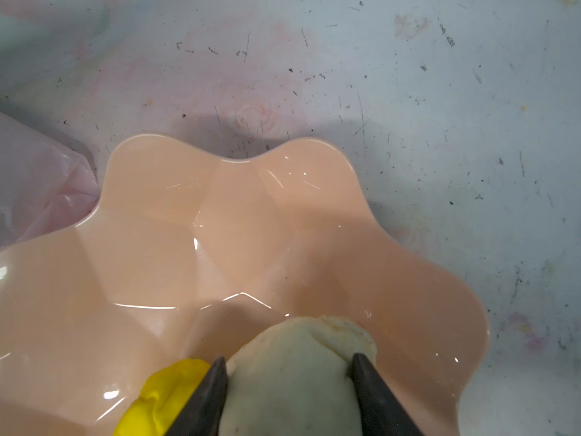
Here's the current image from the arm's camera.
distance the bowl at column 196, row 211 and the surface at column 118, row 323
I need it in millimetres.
The vector from the bowl at column 196, row 211 to the surface at column 118, row 323 has a length of 85 mm.

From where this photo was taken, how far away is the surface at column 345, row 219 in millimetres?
The surface at column 345, row 219 lies at roughly 136 mm from the camera.

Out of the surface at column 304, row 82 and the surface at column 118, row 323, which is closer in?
Of the surface at column 304, row 82 and the surface at column 118, row 323, the one in front from the camera's view is the surface at column 118, row 323.

